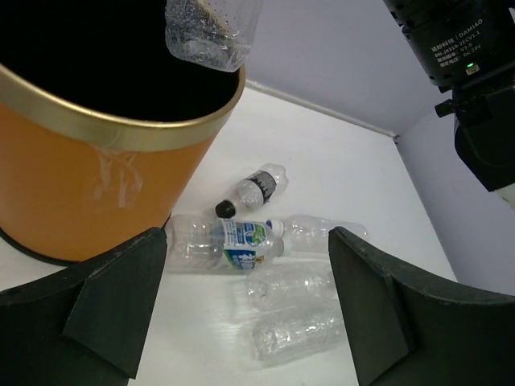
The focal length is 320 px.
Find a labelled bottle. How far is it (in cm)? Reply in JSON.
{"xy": [306, 232], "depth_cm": 55.3}
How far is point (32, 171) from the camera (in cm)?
24.4
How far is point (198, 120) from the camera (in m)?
0.24
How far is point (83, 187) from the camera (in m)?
0.26
